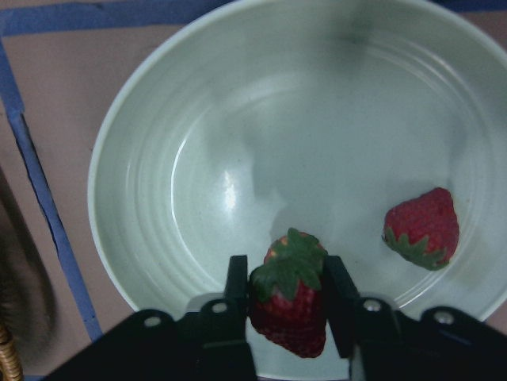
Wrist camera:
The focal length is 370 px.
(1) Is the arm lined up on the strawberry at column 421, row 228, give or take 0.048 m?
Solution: no
